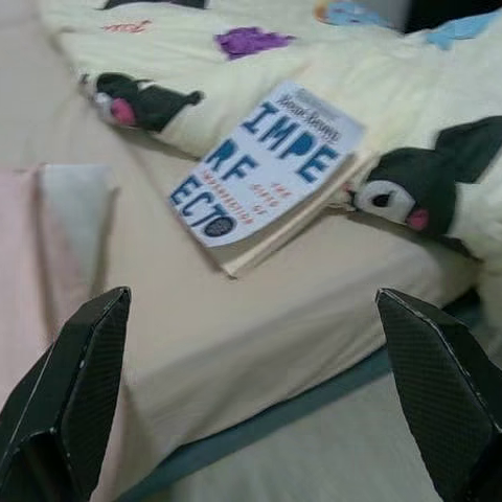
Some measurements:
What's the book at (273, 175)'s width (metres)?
0.208 metres.
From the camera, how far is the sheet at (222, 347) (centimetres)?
41.3 centimetres.
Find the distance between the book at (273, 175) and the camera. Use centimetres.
46.3 centimetres.
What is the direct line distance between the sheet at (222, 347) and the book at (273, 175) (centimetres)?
19.3 centimetres.
